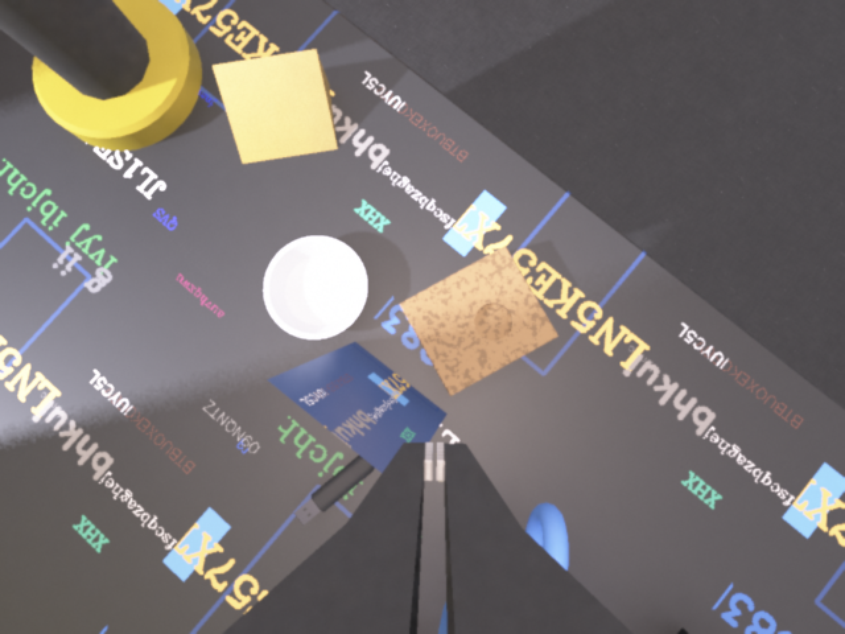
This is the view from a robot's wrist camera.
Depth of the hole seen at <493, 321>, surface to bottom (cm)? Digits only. 0.4
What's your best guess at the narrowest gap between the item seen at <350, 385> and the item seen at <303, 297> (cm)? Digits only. 0.8
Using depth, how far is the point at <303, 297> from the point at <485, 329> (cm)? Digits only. 10.1
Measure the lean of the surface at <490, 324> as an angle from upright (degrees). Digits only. 90
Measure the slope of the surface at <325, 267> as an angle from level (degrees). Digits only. 0
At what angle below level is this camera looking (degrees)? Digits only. 82
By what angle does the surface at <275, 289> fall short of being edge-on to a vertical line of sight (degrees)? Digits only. 31
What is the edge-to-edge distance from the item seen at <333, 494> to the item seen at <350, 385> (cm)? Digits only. 1.1
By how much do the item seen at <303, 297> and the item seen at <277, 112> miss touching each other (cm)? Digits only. 5.5
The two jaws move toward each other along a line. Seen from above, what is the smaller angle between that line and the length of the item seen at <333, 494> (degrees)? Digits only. 40
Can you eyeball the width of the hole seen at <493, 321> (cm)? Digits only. 1.9
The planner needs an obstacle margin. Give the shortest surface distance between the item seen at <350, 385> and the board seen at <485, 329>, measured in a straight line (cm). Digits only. 0.8
